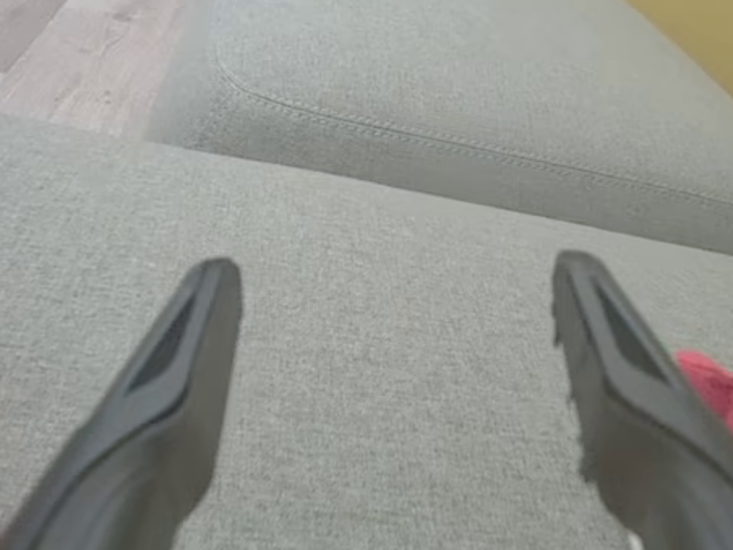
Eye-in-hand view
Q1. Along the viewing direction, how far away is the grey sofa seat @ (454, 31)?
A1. about 0.649 m

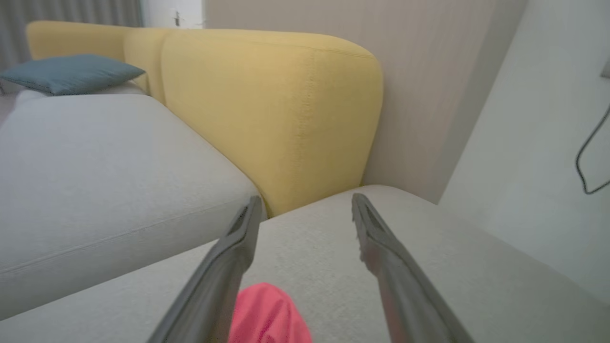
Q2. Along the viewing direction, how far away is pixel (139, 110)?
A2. about 0.907 m

